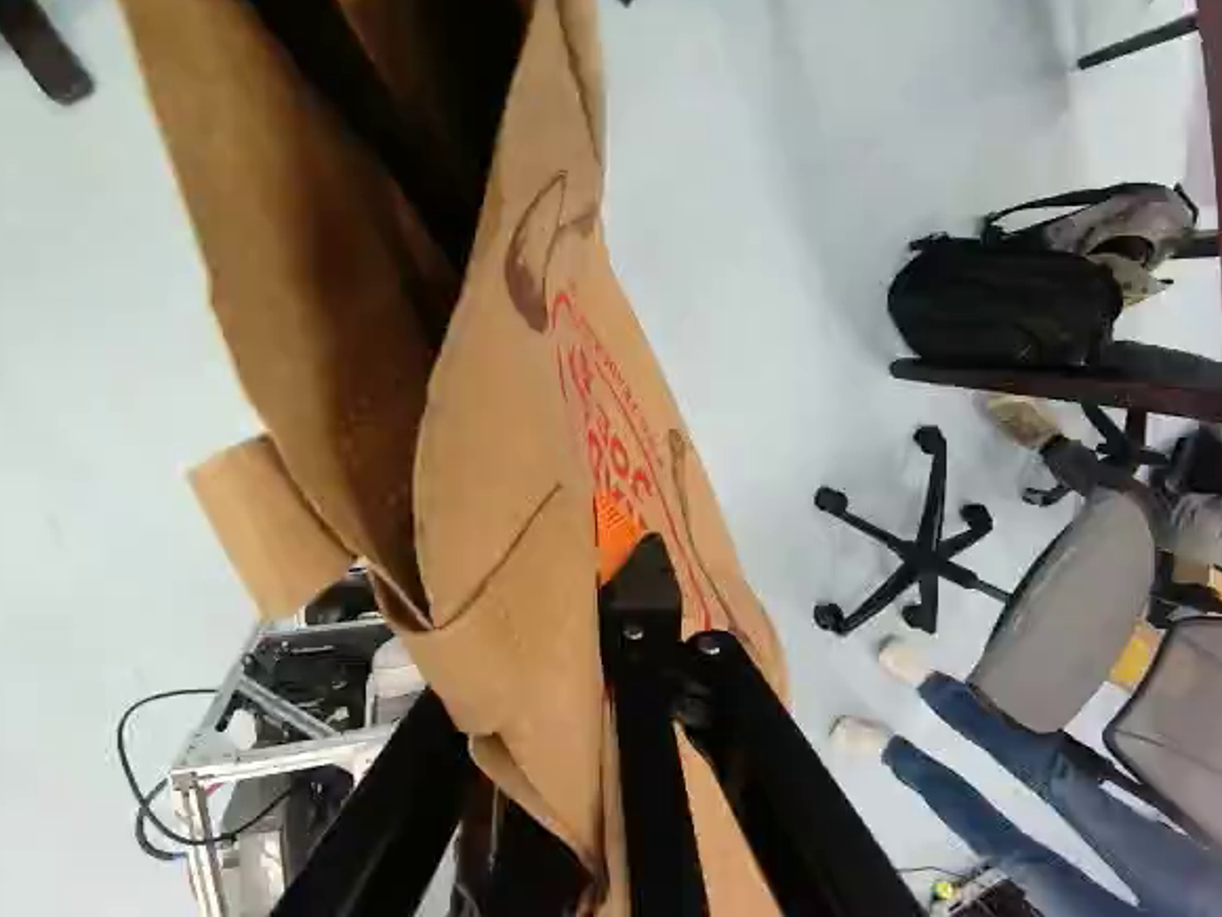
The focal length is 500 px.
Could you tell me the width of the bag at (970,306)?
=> 0.28 m
